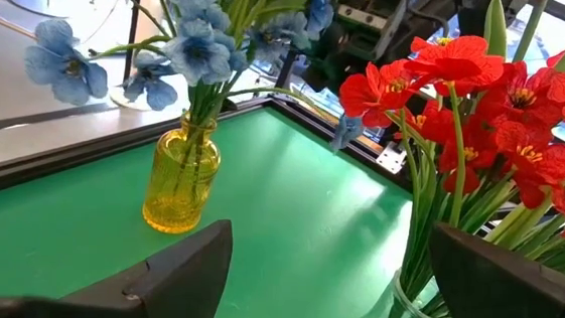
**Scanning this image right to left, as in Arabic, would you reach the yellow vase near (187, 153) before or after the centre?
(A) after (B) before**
(A) after

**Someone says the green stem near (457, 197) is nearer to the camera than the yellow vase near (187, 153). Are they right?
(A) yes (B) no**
(A) yes

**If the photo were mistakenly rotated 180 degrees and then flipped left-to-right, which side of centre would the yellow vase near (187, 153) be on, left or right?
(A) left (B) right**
(A) left

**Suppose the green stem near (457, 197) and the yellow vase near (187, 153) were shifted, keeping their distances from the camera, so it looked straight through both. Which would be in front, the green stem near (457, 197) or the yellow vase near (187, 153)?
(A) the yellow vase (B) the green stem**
(B) the green stem

